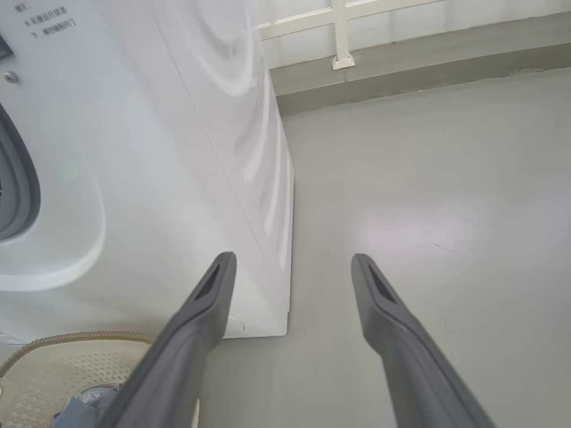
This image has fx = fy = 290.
Looking through the camera, the surface at column 358, row 359 is about 412 mm away.
Looking through the camera, the surface at column 311, row 162 is about 768 mm away.
Looking through the camera, the surface at column 442, row 184 is about 609 mm away.
Looking through the camera, the surface at column 64, row 66 is about 161 mm away.
Looking through the camera, the surface at column 445, row 186 is about 605 mm away.
Looking through the camera, the surface at column 534, row 341 is about 370 mm away.
The surface at column 303, row 231 appears at a camera distance of 615 mm.
